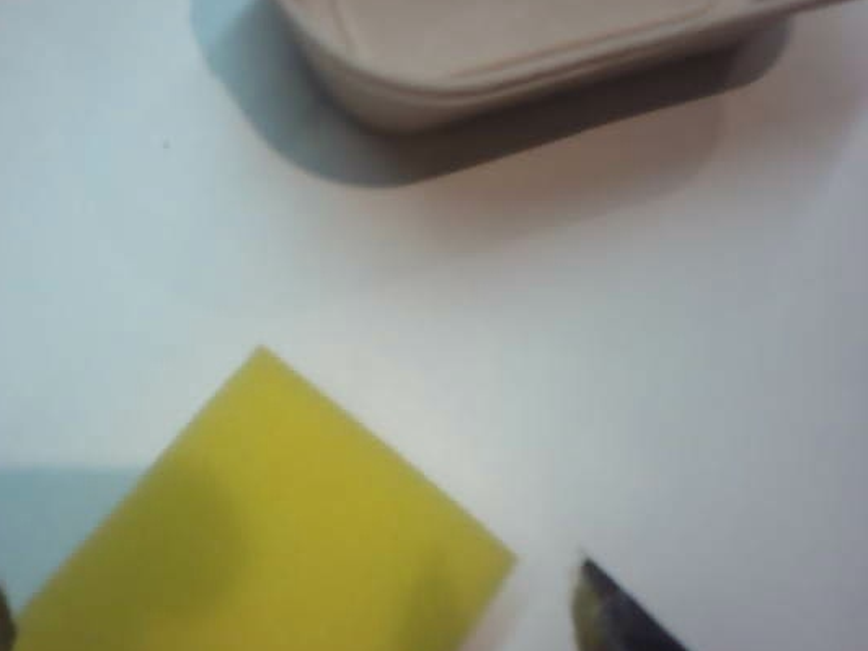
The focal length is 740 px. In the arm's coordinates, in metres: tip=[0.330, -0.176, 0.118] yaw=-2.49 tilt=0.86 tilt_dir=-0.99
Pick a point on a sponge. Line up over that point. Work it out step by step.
Sponge: pixel (266, 552)
Where the gripper would land: (288, 594)
Error right in the image ≈ -0.005 m
Error up in the image ≈ 0.007 m
Image right, in the arm's axes = (cos(yaw), sin(yaw)) = (cos(-2.49), sin(-2.49)) = (-0.795, -0.606)
Image up, in the arm's axes = (-sin(yaw), cos(yaw)) = (0.606, -0.795)
Move = error right · image right + error up · image up = -0.005 · (-0.795, -0.606) + 0.007 · (0.606, -0.795) = (0.008, -0.003) m
New position = tip + move = (0.330, -0.176) + (0.008, -0.003) = (0.338, -0.179) m
Distance to move = √(0.008² + (-0.003)²) = 0.009 m
Lined up to begin with (within 0.02 m)? 0.009 < 0.02, so yes
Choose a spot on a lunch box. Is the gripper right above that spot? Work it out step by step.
Lunch box: pixel (395, 100)
Where the gripper would land: (288, 594)
Error right in the image ≈ 0.018 m
Error up in the image ≈ 0.108 m
Image right, in the arm's axes = (cos(yaw), sin(yaw)) = (cos(-2.49), sin(-2.49)) = (-0.795, -0.606)
Image up, in the arm's axes = (-sin(yaw), cos(yaw)) = (0.606, -0.795)
Move = error right · image right + error up · image up = 0.018 · (-0.795, -0.606) + 0.108 · (0.606, -0.795) = (0.051, -0.097) m
New position = tip + move = (0.330, -0.176) + (0.051, -0.097) = (0.381, -0.273) m
Distance to move = √(0.051² + (-0.097)²) = 0.110 m
Lined up (within 0.02 m)? 0.110 ≥ 0.02, so no
